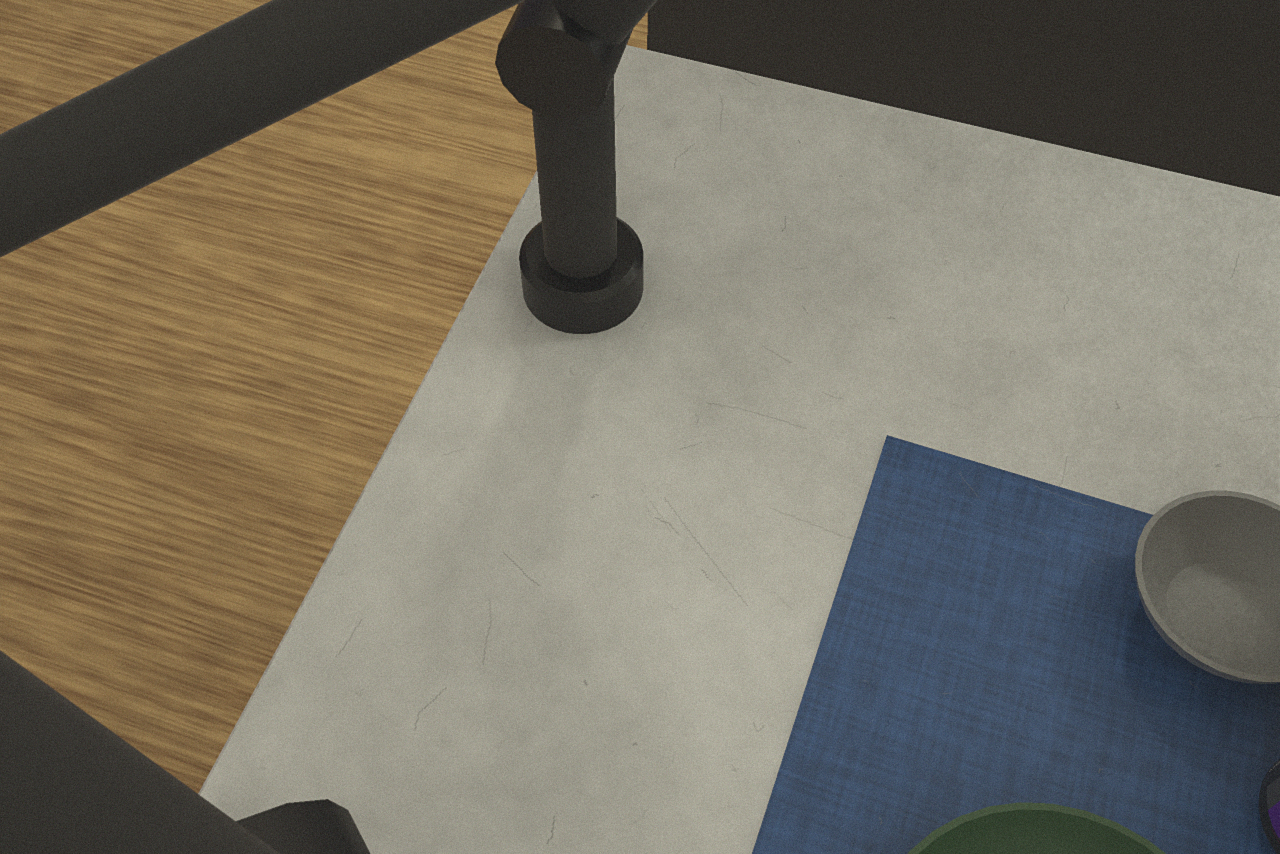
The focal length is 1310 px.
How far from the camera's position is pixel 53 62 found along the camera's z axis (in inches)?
73.70

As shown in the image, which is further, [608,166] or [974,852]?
[608,166]

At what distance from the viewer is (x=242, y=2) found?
1.946 meters

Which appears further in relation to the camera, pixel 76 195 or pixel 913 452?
pixel 913 452

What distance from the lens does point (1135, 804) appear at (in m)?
0.585

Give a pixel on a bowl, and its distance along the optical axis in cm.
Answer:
(1215,582), 64.2 cm

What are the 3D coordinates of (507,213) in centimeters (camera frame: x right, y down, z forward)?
(-17.2, -27.8, 171.0)

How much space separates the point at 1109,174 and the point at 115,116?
22.71 inches

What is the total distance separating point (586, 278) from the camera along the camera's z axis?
0.711m

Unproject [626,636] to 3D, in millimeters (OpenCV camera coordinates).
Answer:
(-6, 101, 631)

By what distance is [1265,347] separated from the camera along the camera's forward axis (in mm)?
730

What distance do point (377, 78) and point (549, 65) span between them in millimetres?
1356

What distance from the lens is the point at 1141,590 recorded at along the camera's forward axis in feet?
1.991

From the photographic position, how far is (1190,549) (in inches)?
25.48

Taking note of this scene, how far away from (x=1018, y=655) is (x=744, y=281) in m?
0.262

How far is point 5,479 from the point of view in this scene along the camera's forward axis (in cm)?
148.2

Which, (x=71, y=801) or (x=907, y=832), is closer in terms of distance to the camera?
(x=71, y=801)

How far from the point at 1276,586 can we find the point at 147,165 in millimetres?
544
